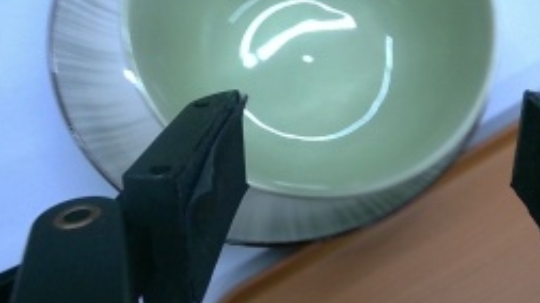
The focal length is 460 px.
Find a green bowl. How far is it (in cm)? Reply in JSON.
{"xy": [310, 1], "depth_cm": 22.0}
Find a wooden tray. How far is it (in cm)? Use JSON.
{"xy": [445, 282], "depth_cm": 19.7}
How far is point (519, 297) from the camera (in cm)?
19.7
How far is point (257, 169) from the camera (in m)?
0.19
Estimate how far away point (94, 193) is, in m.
0.19
